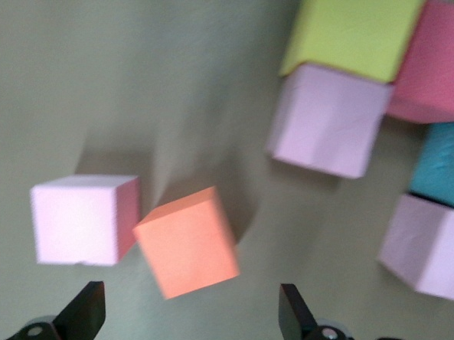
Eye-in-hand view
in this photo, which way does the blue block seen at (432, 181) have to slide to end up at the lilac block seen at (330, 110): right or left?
left
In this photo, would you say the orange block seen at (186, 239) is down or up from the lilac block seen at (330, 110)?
down
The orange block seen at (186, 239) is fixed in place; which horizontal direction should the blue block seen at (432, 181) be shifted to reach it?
left
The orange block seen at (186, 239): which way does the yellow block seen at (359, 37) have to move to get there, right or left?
left
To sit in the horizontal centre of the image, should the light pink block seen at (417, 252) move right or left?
left
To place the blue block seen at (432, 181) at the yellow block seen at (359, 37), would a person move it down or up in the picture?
up
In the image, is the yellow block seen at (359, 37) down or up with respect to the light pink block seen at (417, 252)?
up
